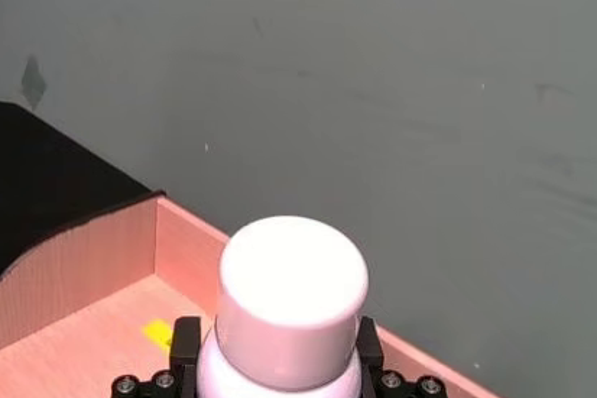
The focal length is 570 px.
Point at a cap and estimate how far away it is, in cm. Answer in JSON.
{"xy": [288, 308], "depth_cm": 11.7}
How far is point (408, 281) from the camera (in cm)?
42.8
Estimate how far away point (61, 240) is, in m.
0.29
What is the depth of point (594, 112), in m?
0.31
